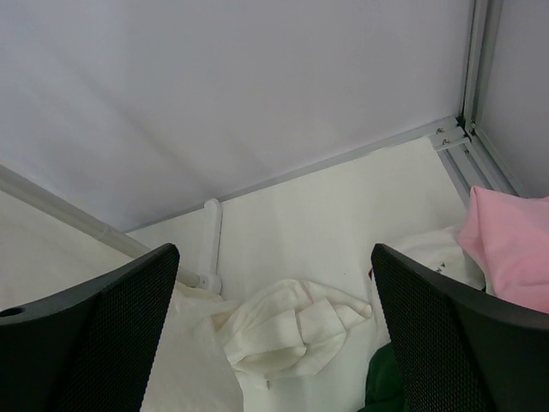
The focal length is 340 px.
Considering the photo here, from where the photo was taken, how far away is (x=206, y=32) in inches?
18.04

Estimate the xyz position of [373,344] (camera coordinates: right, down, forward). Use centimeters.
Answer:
(13.6, 19.4, 47.6)

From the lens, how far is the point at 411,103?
607 millimetres

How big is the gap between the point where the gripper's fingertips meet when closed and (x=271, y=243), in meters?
0.481

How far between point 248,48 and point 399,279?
45.7cm

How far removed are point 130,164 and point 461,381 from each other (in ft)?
2.152

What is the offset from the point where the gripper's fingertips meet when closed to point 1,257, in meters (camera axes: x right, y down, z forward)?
(-0.236, 0.025, 0.134)

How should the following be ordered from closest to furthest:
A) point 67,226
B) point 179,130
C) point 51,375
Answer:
point 51,375 → point 67,226 → point 179,130

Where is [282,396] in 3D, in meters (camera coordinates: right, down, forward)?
(0.006, 0.273, 0.484)

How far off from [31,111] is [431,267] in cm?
62.3

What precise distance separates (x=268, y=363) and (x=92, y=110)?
1.589ft

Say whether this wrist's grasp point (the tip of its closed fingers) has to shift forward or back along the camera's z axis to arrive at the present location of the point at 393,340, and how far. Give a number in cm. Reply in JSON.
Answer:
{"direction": "back", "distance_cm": 2.6}

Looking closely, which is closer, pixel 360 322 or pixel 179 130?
pixel 360 322

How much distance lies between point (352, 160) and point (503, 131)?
0.256 metres

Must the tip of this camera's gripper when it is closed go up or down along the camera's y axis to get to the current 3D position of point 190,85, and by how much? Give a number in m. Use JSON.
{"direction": "up", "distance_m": 0.208}

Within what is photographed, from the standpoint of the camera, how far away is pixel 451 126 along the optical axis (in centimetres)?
64.0

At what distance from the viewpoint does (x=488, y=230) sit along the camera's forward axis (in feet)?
1.119

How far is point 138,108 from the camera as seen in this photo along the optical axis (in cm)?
54.1

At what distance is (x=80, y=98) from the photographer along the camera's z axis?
512 mm

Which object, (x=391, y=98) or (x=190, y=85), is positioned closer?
(x=190, y=85)

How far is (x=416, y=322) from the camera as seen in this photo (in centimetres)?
10.2

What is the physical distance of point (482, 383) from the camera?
6.9 centimetres

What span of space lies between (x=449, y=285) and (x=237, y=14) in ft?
1.513

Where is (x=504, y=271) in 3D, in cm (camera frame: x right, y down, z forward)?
(21.1, 5.9, 30.9)

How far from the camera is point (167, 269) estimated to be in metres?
0.136

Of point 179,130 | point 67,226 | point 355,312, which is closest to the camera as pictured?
point 67,226

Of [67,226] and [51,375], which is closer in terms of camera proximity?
[51,375]
